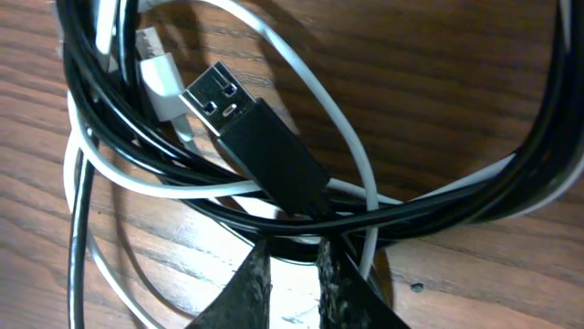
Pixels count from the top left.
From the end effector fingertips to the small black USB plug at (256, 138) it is 46 millimetres.
